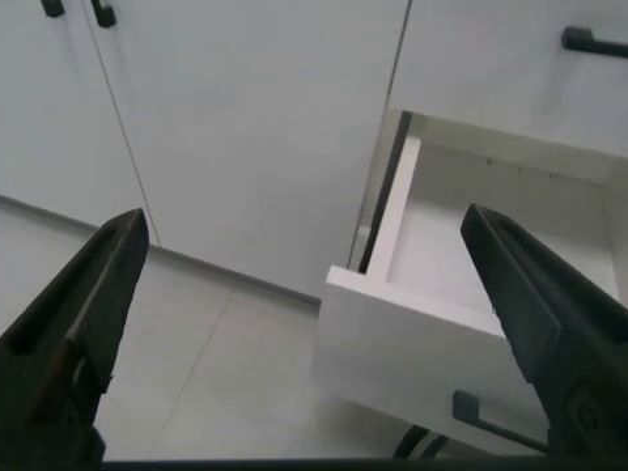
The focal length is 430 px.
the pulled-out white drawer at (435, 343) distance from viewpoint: 35 centimetres
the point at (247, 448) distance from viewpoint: 71 centimetres
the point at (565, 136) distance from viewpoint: 46 centimetres
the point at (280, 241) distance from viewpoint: 71 centimetres
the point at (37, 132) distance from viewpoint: 69 centimetres
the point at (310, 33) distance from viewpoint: 45 centimetres
